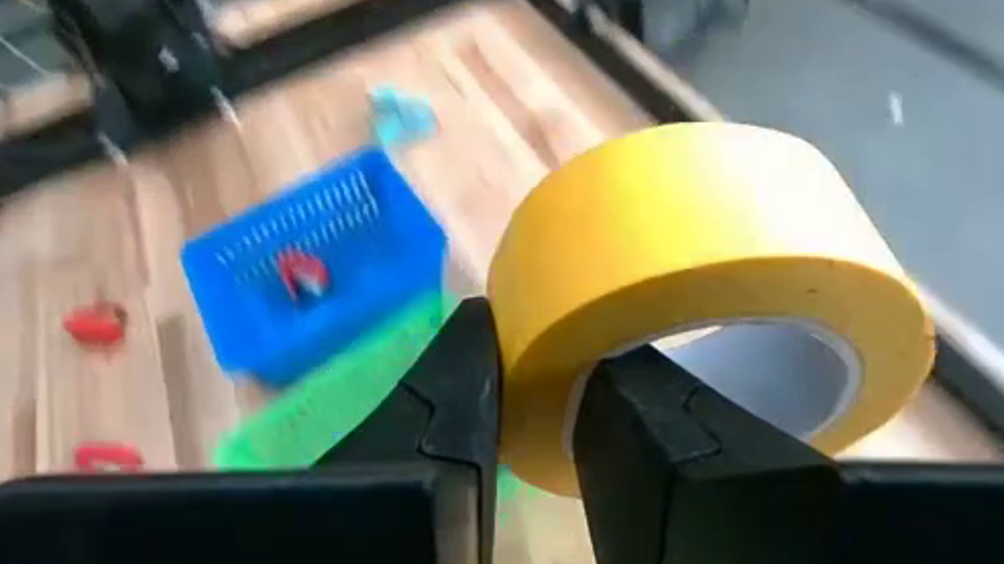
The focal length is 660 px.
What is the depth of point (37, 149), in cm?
60.3
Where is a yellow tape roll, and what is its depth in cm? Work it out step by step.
Location: (699, 229)
Opposite edges: (497, 330), (897, 264)
Size in pixels = sqrt((897 - 497)^2 + (330 - 264)^2) = 405 px
Real size: about 5.0 cm
Depth = focal length * real size / size in pixels = 660 * 5.0 / 405 = 8.1 cm
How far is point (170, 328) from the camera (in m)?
0.474
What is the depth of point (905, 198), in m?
1.433
